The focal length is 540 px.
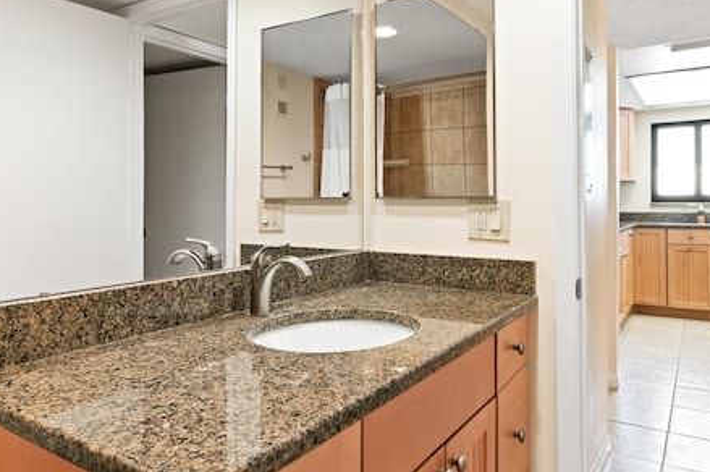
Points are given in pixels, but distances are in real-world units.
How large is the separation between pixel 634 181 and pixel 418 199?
530 cm

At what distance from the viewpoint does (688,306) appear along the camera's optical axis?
528cm

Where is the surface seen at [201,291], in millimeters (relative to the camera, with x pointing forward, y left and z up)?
(1282, 370, -134)

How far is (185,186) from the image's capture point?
1331 millimetres

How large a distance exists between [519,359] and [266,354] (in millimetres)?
825

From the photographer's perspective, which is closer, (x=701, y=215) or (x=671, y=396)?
(x=671, y=396)

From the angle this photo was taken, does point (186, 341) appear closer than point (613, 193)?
Yes

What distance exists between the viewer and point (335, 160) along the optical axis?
6.14 ft

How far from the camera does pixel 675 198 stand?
604cm

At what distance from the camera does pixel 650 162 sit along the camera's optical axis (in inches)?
241

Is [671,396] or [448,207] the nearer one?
[448,207]

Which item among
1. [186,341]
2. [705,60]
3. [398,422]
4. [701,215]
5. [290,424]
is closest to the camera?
[290,424]

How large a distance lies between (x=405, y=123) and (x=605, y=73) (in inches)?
54.2

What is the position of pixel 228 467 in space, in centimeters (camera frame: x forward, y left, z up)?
(58, 14, -25)

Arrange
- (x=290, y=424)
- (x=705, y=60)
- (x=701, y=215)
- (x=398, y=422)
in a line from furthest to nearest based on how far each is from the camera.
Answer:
(x=701, y=215) → (x=705, y=60) → (x=398, y=422) → (x=290, y=424)

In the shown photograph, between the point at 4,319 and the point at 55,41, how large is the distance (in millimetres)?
546

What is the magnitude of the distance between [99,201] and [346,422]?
0.74 metres

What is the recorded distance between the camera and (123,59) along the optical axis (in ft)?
3.80

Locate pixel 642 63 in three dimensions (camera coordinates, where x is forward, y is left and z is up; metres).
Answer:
(4.13, -2.16, 1.30)

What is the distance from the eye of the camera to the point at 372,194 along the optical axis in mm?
1941

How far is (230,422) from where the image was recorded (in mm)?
697

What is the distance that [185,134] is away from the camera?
133cm

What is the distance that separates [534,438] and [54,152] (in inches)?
58.7
